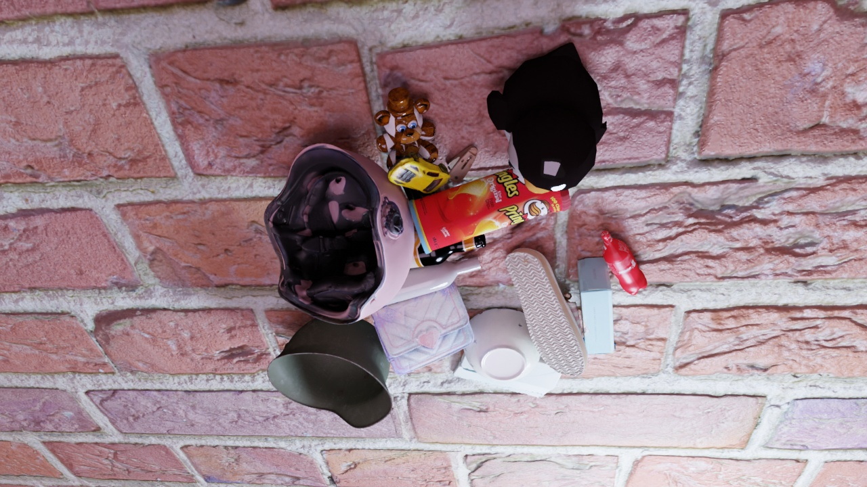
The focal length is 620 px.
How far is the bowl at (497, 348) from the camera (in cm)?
115.2
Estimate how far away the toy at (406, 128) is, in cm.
85.1
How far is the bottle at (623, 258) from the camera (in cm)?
100.4
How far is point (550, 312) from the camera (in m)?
1.041
